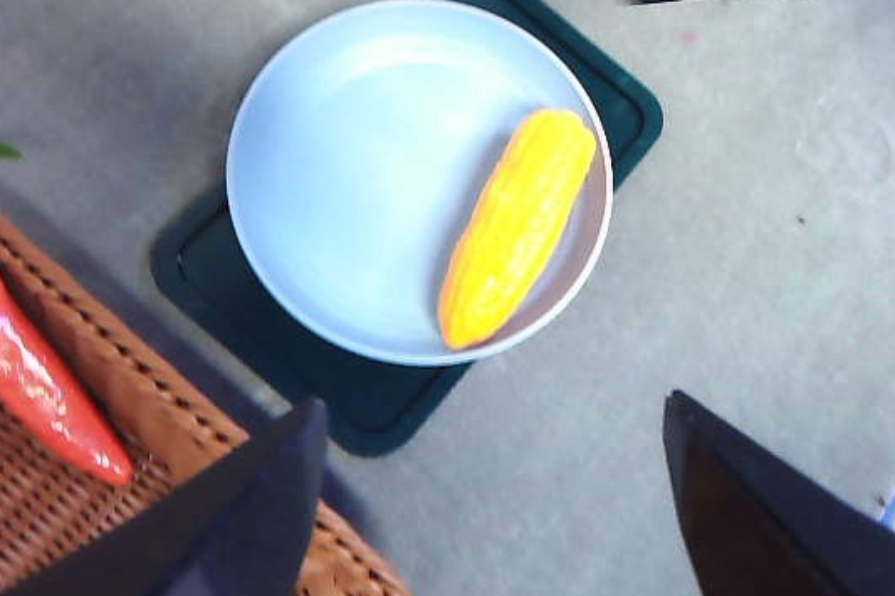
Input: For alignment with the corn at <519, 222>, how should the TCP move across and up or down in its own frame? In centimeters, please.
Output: 1.0cm to the right, 6.2cm down
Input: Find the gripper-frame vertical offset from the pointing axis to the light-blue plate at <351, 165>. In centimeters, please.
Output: 4.3cm down
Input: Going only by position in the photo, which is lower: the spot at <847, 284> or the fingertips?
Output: the fingertips
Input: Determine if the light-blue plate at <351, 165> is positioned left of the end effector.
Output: yes
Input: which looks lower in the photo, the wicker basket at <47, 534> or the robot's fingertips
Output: the wicker basket at <47, 534>
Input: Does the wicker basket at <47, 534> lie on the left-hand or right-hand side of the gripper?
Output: left
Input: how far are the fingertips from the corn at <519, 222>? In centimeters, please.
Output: 27.3cm
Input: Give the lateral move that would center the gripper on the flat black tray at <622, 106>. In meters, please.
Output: 0.075m to the right
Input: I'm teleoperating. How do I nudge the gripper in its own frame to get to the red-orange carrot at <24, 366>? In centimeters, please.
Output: 20.3cm to the left, 9.8cm down, 18.2cm forward
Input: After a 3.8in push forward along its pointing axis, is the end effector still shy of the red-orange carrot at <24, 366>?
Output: yes
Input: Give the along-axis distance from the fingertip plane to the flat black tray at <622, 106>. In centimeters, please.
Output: 35.8cm
